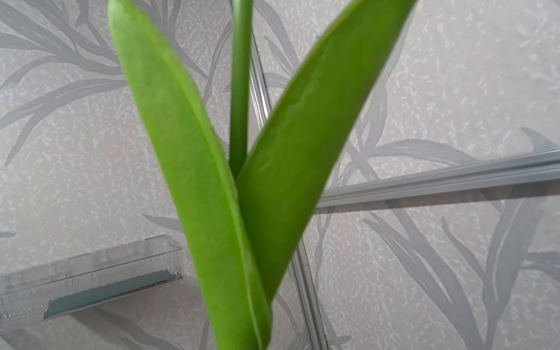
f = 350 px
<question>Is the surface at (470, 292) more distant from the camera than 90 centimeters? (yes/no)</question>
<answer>No</answer>
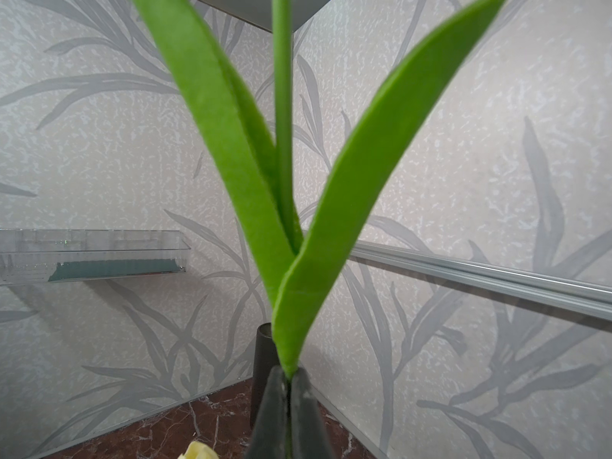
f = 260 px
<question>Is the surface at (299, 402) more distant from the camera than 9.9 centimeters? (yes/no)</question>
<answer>No</answer>
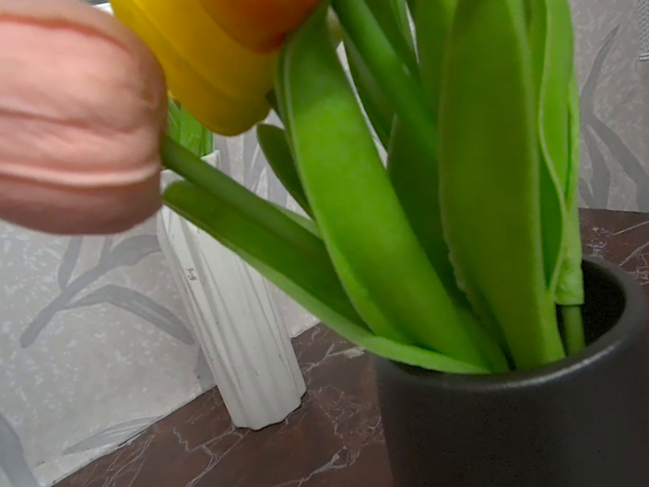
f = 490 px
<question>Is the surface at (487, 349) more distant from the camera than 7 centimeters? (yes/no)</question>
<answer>Yes</answer>
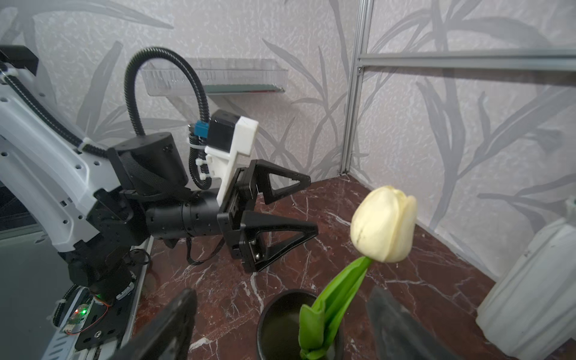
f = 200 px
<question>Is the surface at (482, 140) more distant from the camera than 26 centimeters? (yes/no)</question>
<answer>Yes</answer>
